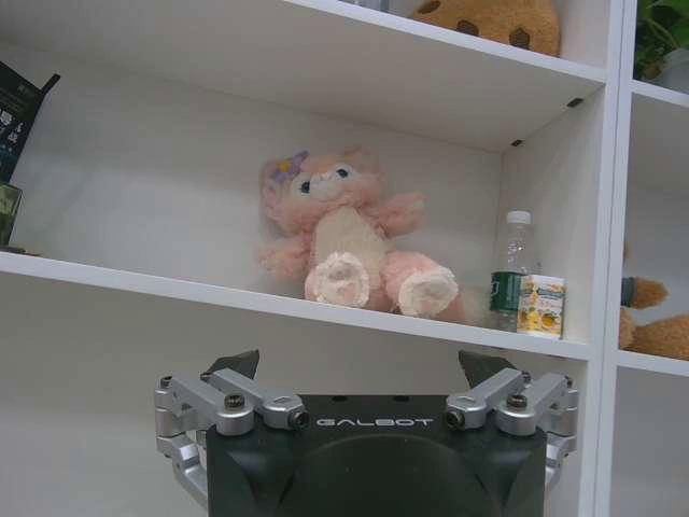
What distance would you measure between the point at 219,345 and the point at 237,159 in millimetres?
291

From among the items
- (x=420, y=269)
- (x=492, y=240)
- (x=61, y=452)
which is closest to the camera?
(x=420, y=269)

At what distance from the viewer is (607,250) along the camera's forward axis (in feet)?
1.637

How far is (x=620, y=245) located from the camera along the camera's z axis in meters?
0.503

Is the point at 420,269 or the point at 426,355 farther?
the point at 426,355

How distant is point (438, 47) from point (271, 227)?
345 mm

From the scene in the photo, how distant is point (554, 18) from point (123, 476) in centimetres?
91.3

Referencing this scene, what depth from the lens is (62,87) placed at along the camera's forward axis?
64.0cm

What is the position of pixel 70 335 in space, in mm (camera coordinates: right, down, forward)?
(-386, 106, 603)

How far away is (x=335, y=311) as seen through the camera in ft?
1.420

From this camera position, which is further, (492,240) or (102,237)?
(492,240)

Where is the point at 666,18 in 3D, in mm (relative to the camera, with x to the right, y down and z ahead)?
(495, -367, 633)

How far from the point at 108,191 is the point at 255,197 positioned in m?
0.220

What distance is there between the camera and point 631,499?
2.378ft

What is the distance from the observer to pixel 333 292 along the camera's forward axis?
48.1 cm

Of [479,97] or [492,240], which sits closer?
[479,97]

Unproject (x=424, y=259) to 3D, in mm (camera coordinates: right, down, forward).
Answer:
(107, -4, 530)

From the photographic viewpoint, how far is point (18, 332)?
59.3 cm

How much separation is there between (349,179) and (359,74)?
0.144 m

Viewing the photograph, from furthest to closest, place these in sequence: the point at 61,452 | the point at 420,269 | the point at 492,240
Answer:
the point at 492,240
the point at 61,452
the point at 420,269

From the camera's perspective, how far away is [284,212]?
0.615 meters

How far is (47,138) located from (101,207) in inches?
5.20

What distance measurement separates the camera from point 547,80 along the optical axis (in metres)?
0.535
